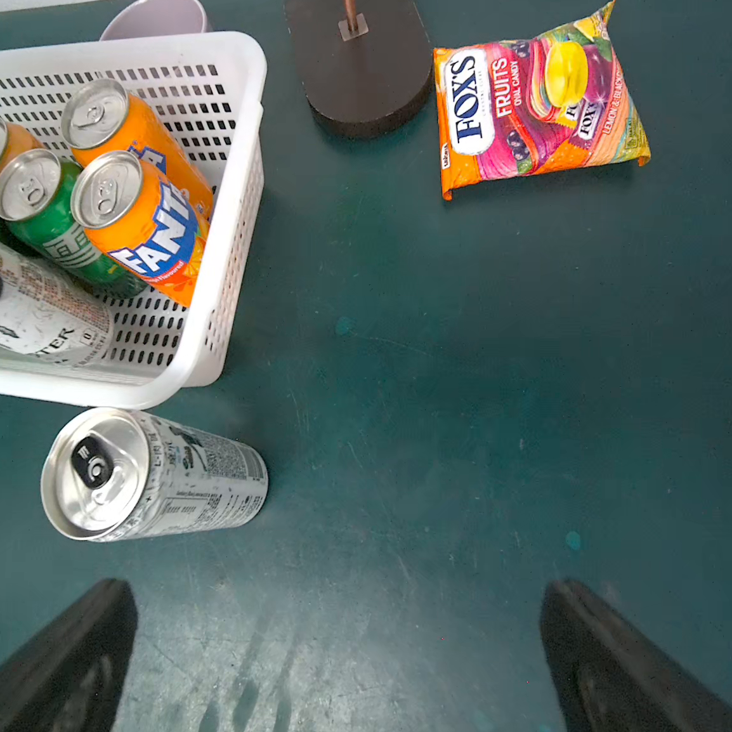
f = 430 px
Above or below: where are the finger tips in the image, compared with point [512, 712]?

Above

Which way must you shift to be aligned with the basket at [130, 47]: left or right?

left

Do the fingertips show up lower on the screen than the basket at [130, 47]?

Yep

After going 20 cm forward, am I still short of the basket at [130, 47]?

Yep

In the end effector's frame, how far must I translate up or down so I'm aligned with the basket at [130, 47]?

14.7 cm up

